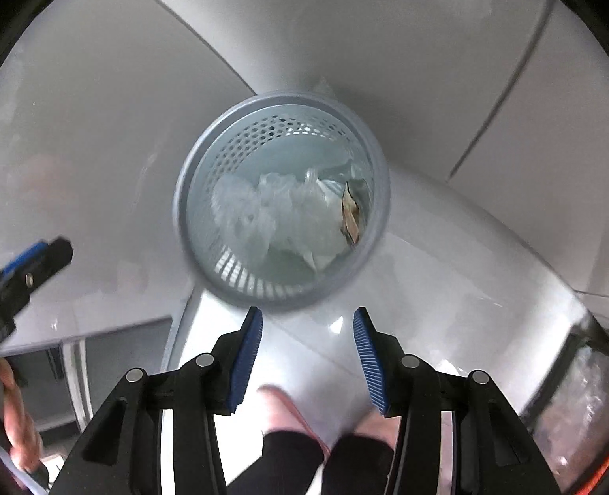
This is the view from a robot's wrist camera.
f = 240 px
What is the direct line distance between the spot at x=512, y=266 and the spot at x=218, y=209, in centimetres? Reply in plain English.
It's about 54.4 cm.
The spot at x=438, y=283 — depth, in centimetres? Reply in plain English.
Maybe 40.4 cm.
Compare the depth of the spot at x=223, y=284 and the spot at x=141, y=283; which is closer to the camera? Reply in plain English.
The spot at x=223, y=284 is in front.
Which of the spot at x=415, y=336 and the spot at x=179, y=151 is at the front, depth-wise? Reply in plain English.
The spot at x=179, y=151 is in front.
